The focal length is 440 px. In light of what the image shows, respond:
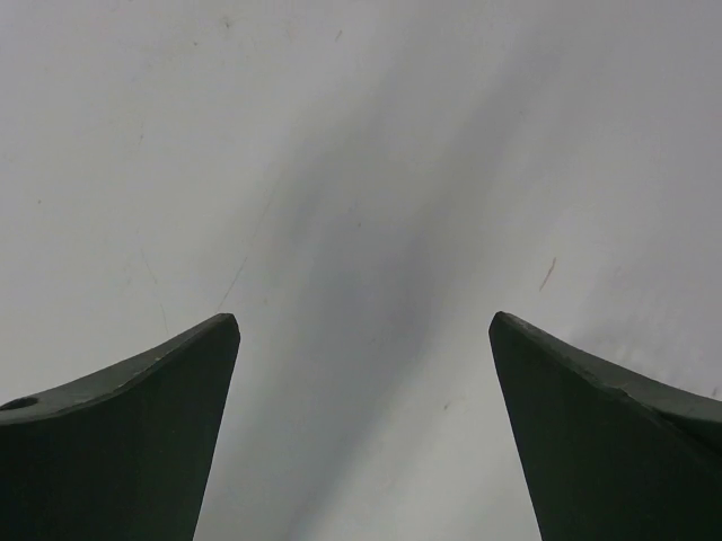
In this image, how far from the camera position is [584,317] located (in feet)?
1.027

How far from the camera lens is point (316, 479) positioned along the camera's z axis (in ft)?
0.965

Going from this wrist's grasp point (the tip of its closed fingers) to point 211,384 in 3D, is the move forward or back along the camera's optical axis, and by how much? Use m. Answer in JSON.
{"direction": "back", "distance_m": 0.024}

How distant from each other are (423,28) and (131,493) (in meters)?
0.362

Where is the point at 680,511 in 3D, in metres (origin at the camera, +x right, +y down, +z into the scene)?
(0.046, 0.035, 0.064)

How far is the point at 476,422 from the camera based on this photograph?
30.1cm

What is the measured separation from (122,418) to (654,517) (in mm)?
92

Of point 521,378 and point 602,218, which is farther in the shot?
point 602,218

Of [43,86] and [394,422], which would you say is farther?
[43,86]

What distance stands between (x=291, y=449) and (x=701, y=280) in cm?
31.7

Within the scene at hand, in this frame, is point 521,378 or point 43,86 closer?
point 521,378

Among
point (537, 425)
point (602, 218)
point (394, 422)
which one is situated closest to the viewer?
point (537, 425)

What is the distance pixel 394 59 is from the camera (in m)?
0.340

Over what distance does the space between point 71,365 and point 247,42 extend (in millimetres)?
271

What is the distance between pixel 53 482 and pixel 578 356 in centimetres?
10.3

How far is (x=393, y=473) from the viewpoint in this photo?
296mm

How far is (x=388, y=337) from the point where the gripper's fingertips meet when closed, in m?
0.162

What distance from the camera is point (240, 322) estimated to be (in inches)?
12.11

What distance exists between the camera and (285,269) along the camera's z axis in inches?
12.37

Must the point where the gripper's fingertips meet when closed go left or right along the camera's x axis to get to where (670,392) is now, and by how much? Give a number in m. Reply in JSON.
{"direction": "right", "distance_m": 0.057}

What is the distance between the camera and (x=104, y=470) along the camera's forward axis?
0.075 metres

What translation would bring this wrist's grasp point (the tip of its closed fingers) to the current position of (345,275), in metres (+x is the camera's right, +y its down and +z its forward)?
(-0.013, -0.015, 0.165)

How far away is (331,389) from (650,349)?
0.747 feet

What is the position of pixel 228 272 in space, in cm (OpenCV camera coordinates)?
(-9.8, -0.1, 31.3)

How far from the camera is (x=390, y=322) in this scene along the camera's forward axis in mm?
310

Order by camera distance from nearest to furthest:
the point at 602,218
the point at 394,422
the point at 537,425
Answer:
the point at 537,425 < the point at 394,422 < the point at 602,218

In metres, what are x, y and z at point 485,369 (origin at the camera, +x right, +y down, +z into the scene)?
(0.083, 0.067, 0.307)
